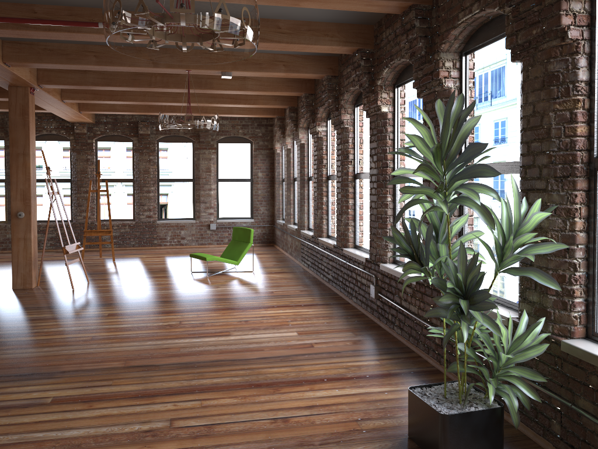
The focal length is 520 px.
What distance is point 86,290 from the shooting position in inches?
308

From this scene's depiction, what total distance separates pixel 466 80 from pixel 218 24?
261 centimetres

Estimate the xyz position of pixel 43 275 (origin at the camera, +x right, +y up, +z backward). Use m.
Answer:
(-4.53, -1.32, -9.17)

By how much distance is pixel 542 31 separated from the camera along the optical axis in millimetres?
3058

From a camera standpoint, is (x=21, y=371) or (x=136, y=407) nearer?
(x=136, y=407)

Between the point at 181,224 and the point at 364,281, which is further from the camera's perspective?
the point at 181,224

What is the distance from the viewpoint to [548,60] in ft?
10.1

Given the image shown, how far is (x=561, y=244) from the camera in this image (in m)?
2.79

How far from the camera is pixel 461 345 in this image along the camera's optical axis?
121 inches

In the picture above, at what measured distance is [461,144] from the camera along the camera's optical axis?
2.84 metres

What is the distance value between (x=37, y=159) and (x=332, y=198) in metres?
8.07

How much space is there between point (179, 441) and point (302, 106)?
6498 mm

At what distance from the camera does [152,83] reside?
8.21m

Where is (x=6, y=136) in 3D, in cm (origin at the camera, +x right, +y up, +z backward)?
(-690, 151, -1219)

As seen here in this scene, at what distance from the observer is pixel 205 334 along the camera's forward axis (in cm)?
551

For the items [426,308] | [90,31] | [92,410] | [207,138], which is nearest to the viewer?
[92,410]

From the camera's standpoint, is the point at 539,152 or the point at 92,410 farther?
the point at 92,410

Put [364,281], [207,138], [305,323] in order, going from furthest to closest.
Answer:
[207,138], [364,281], [305,323]

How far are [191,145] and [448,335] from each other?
11232 millimetres

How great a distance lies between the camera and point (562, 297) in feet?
9.95

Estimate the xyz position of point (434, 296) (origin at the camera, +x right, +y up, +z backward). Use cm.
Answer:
(119, -84, -454)

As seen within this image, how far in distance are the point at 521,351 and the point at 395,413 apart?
3.56 feet

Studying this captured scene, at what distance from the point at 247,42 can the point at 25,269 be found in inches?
259
